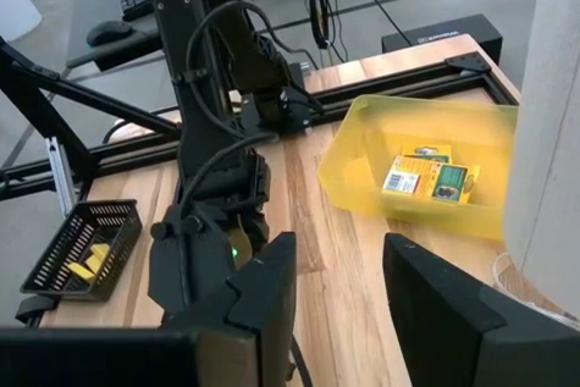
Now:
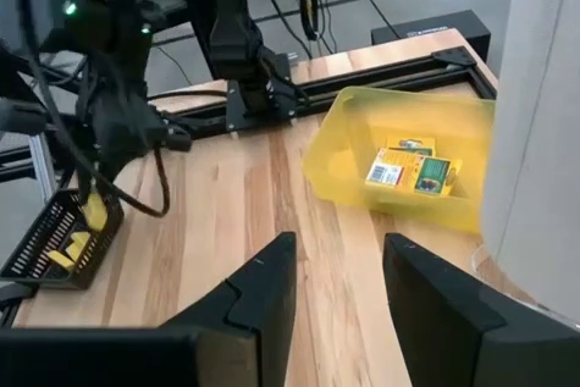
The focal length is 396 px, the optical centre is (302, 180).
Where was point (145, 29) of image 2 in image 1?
moved
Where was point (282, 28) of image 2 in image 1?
[294, 37]
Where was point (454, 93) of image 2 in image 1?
[470, 99]
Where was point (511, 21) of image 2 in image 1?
[534, 30]
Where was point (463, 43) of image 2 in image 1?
[476, 48]
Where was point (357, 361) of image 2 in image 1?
[378, 373]
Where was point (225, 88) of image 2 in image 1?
[239, 99]
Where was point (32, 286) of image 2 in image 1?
[54, 298]
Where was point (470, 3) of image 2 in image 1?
[481, 7]
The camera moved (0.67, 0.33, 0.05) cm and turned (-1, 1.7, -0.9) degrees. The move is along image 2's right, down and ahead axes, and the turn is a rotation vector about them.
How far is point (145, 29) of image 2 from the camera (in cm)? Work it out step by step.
In image 1: it moved, so can't triangulate
Depth ≈ 37.6 cm
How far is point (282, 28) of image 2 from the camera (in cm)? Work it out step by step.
In image 1: (294, 37)
Lens distortion: small
Without the rotation = (294, 37) rotated by (1, -1.7, 0.9) degrees = (284, 29)
Shift in x = 284 - 282 = 2 px, too small to triangulate
Depth ≈ 249.9 cm
